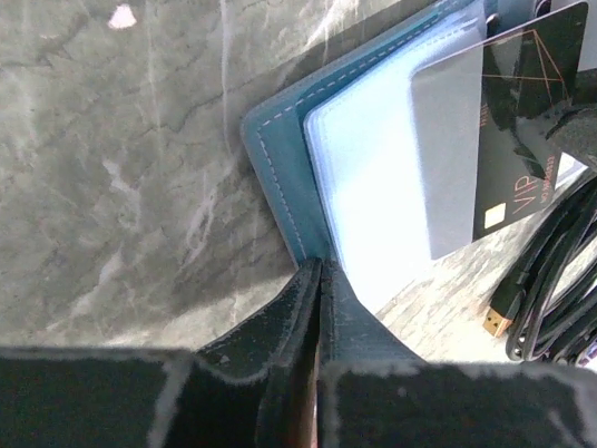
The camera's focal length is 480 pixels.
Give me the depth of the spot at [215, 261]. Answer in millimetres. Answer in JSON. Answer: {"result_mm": 132}
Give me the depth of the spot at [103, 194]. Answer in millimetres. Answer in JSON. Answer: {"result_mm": 104}
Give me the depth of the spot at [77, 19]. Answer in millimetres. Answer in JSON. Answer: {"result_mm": 83}
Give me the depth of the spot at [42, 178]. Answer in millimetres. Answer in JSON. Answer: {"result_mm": 96}
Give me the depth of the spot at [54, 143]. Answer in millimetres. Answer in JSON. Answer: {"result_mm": 93}
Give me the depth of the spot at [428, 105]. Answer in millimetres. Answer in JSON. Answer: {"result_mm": 126}
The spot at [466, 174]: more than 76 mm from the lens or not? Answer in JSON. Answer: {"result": true}
